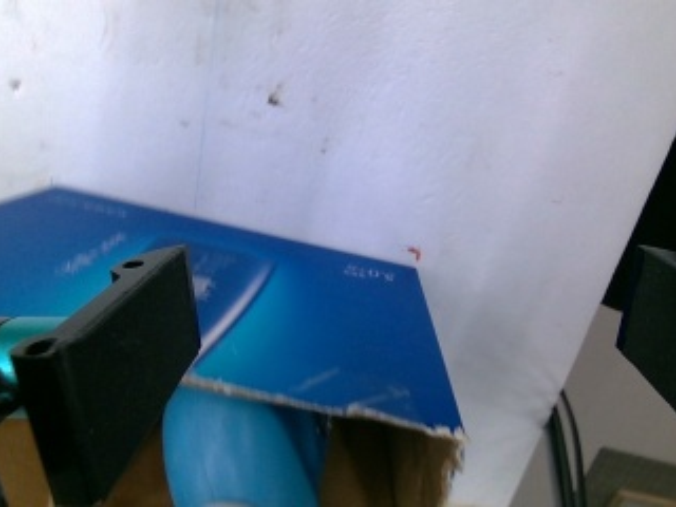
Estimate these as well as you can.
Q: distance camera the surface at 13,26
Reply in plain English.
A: 10.9 in, roughly.
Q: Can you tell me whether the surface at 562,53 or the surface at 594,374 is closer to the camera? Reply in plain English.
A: The nearer one is the surface at 562,53.
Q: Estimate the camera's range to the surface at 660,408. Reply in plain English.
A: It's roughly 45.1 in from the lens.
